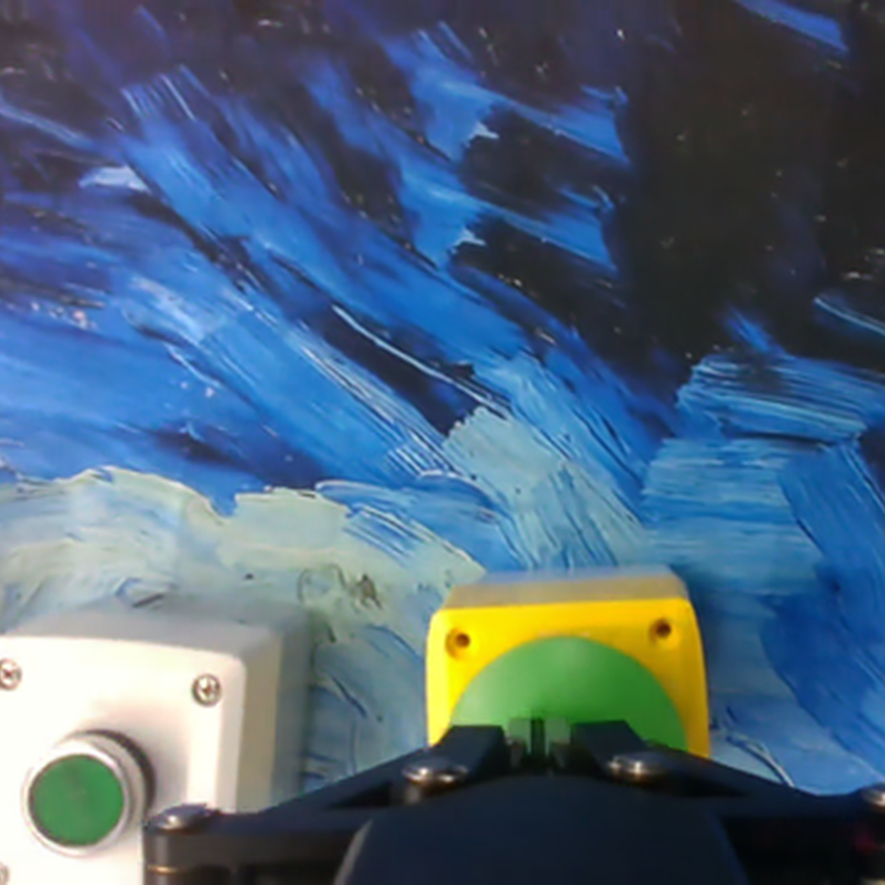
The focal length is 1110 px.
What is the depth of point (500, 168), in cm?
35.4
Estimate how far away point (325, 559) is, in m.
0.36
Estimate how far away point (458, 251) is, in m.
0.35
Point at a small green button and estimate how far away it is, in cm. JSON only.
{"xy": [77, 800], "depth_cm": 27.4}
